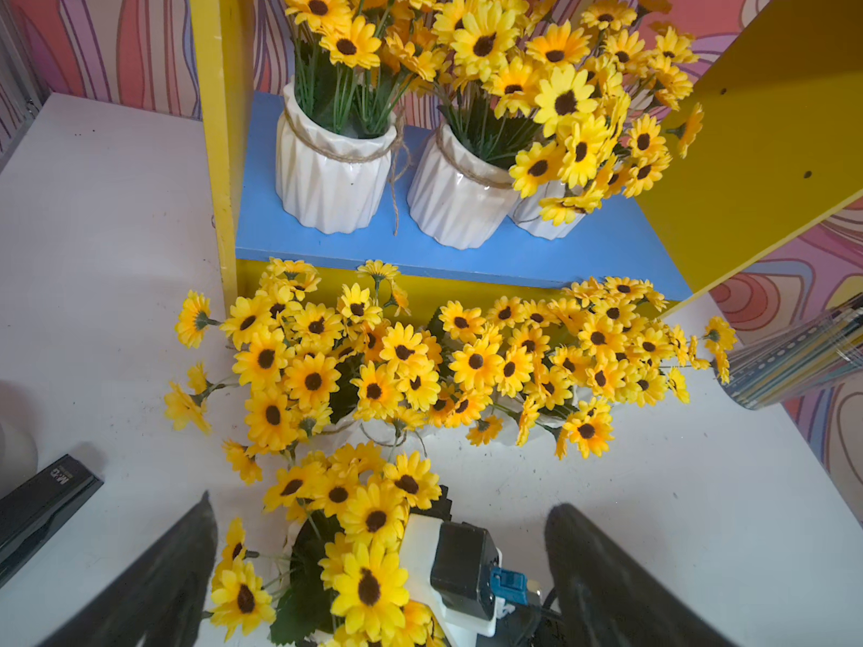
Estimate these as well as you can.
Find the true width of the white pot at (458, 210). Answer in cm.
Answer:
roughly 8.6 cm
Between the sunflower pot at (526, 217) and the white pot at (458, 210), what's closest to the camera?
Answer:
the white pot
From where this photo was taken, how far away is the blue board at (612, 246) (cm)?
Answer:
roughly 41.3 cm
